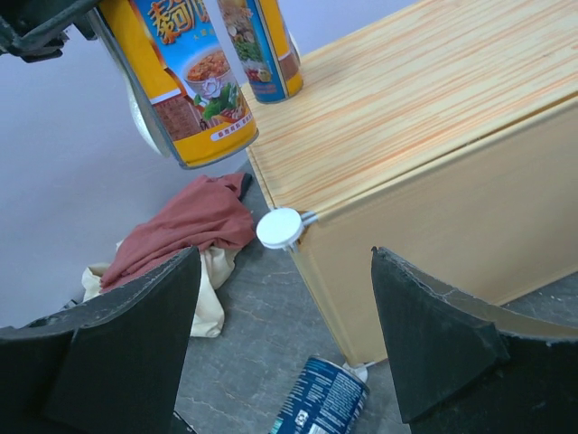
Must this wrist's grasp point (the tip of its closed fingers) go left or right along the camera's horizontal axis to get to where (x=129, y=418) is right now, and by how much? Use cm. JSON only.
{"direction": "left", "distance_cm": 3.7}

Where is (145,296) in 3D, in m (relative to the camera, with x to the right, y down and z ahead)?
(-0.038, 0.021, 0.094)

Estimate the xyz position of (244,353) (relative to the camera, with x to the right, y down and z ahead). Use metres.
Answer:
(-0.070, 0.211, 0.551)

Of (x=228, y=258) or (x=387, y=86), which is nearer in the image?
(x=387, y=86)

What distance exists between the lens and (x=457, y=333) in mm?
74

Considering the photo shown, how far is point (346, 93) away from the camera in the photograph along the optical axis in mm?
393

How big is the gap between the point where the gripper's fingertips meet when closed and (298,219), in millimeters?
116

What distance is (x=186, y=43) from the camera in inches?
7.99

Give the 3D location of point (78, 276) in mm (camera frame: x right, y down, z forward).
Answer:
(-462, 127, 767)

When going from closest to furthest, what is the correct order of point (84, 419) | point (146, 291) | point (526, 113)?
point (84, 419) < point (146, 291) < point (526, 113)

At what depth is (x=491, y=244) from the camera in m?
0.37

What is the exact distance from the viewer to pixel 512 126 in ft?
0.91

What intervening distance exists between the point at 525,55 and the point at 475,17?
0.379ft

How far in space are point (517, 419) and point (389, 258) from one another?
71mm

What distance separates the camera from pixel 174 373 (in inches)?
4.57

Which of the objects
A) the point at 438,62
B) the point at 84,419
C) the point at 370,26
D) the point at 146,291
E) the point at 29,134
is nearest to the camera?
the point at 84,419

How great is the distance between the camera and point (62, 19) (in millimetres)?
174

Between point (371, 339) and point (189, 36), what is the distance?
0.37m

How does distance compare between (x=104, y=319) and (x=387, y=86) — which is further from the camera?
(x=387, y=86)

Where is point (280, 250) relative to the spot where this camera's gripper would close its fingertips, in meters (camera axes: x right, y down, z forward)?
(-0.014, 0.046, 0.530)

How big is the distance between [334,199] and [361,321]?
17.7cm

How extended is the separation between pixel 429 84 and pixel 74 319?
0.37m

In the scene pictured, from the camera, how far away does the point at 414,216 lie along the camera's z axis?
0.30 metres

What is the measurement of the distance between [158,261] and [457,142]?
50.8 cm

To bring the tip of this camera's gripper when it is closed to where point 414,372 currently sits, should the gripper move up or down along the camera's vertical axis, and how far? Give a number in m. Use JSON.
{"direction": "down", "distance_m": 0.027}

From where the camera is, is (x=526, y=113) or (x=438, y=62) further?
(x=438, y=62)

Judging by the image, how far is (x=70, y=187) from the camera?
707 mm
